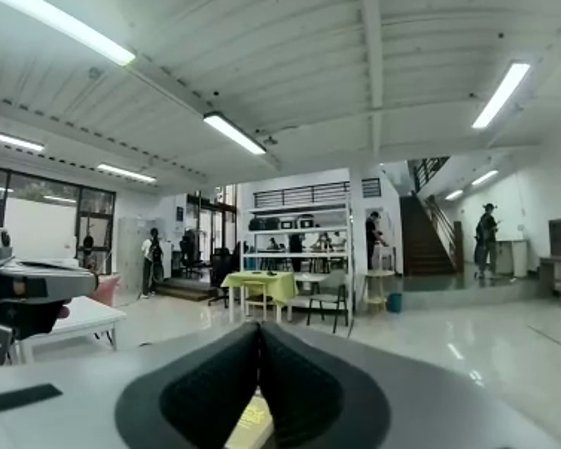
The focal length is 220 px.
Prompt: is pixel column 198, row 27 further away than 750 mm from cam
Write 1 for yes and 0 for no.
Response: 1

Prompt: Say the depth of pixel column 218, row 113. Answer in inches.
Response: 82.9 in

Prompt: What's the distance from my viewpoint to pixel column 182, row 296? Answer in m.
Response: 4.536 m

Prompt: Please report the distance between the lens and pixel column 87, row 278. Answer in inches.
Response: 7.1 in

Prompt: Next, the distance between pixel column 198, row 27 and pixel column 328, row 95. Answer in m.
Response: 1.588 m

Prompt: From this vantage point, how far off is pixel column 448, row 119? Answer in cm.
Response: 271.2 cm

